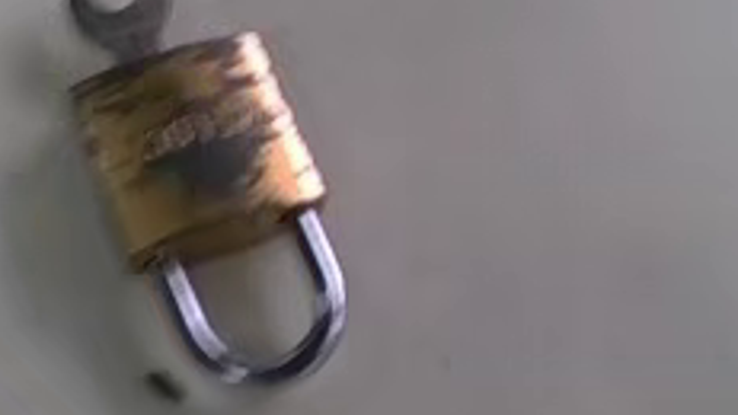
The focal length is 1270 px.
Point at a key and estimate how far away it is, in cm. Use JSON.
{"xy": [123, 4], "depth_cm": 15.1}
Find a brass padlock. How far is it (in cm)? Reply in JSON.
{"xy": [199, 148], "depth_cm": 13.8}
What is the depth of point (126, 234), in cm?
13.7
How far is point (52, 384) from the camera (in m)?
0.132
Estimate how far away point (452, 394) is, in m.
0.134
